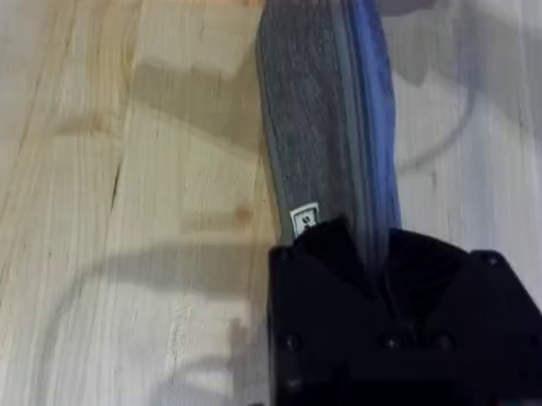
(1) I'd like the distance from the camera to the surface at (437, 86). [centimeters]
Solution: 29.9 centimeters.
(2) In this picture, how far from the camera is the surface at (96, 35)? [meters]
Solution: 0.294 meters.
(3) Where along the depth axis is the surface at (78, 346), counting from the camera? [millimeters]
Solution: 242 millimeters.
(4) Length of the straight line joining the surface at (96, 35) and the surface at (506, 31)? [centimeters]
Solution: 30.3 centimeters.
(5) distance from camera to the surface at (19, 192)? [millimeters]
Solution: 263 millimeters.
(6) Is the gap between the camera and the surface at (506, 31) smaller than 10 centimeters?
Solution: No.
